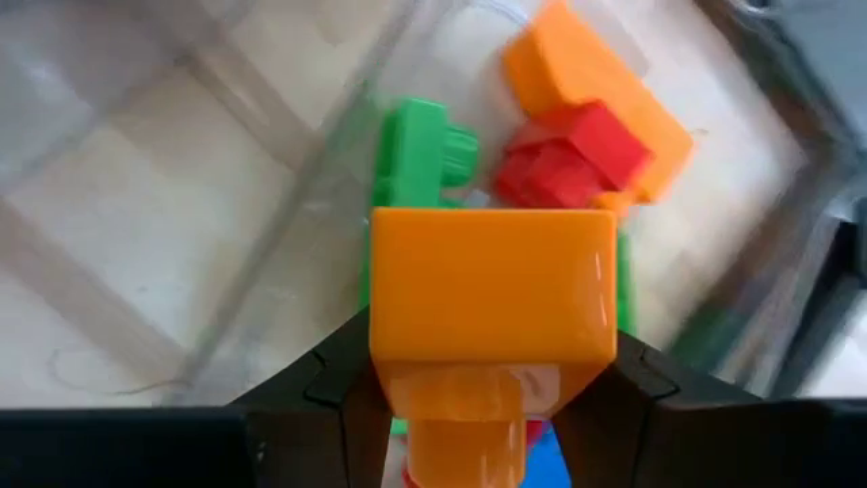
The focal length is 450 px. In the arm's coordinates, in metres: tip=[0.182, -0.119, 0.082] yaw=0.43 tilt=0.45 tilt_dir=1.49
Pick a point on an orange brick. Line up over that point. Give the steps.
Orange brick: at (489, 293)
Spot straight below the gripper: (405, 288)
Offset right in the image ≈ -0.012 m (measured in the arm's xy plane; from this camera angle, the point appears right of the landing spot)
Offset up in the image ≈ 0.010 m
Image right, in the arm's axes = (cos(yaw), sin(yaw)) = (cos(0.43), sin(0.43)) = (0.909, 0.417)
Image up, in the arm's axes = (-sin(yaw), cos(yaw)) = (-0.417, 0.909)
Move = offset right · image right + offset up · image up = -0.012 · (0.909, 0.417) + 0.010 · (-0.417, 0.909) = (-0.015, 0.004) m
Target = tip + move = (0.182, -0.119) + (-0.015, 0.004) = (0.167, -0.115) m
Length of the move = √((-0.015)² + 0.004²) = 0.016 m
Lined up already (within 0.02 m)? 0.016 < 0.02, so yes
